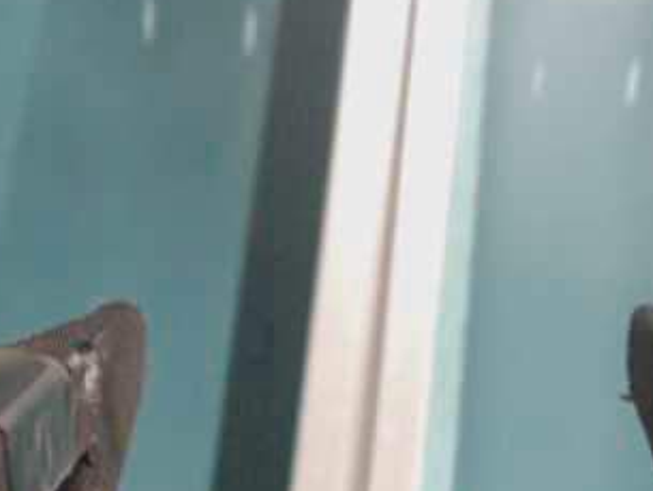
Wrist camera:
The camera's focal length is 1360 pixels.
measured depth of pixel 277,1 (centimetres):
42.4
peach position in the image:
Not in view.
the rail located at 382,301 to pixel 292,99 straight line (centimetres):
7.9
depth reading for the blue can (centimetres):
Not in the image.
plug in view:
No.
